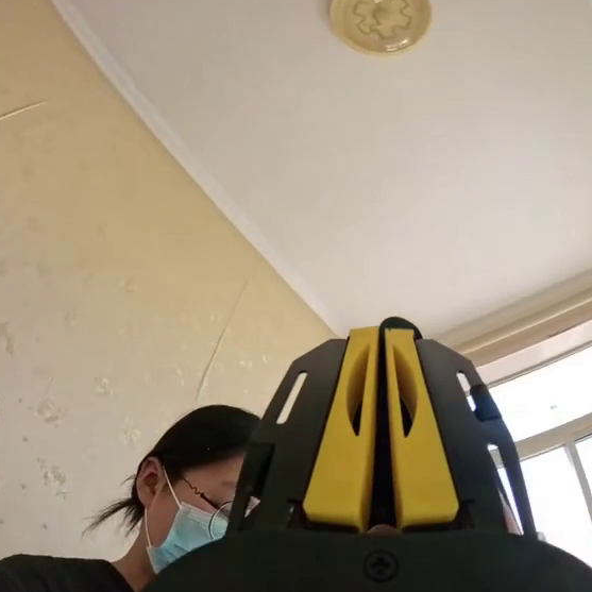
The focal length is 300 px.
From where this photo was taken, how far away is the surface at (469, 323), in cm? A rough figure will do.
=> It's roughly 181 centimeters from the lens.
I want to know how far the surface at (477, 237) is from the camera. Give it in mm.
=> Maybe 1432 millimeters.
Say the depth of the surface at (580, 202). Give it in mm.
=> Approximately 1113 millimeters.
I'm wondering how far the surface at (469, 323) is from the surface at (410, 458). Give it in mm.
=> 2108 millimeters or so.
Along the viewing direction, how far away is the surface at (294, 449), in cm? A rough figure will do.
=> Depth: 7 centimeters.
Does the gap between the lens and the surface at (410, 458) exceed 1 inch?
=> yep
